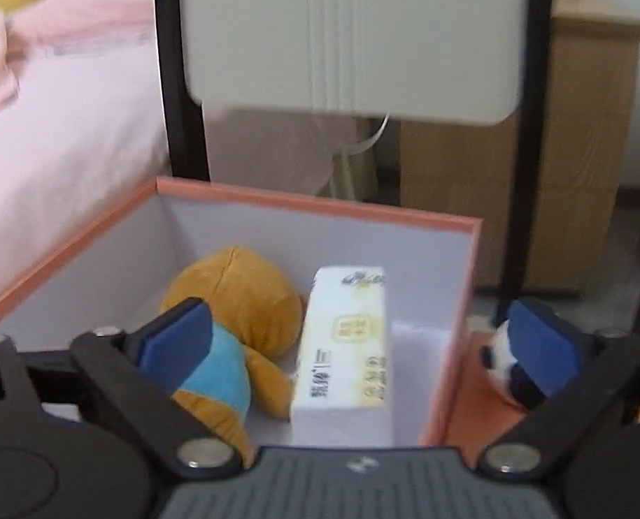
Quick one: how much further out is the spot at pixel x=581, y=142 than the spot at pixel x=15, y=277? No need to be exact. 42 cm.
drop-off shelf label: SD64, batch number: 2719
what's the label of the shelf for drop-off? SD64
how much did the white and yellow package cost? can't tell from the photo
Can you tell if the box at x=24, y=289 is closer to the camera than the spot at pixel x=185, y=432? No.
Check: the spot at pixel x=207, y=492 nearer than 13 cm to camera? Yes.
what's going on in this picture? a gripper with blue pads is reaching over an open bin with an orange rim that holds a brown and blue plush toy and a white and yellow package, with a bed in the background.
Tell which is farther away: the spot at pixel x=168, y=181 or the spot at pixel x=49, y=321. The spot at pixel x=168, y=181.
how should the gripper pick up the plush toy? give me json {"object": "plush toy", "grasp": "close around the soft body", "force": "gentle", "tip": "lift straight up so it clears the bin walls"}
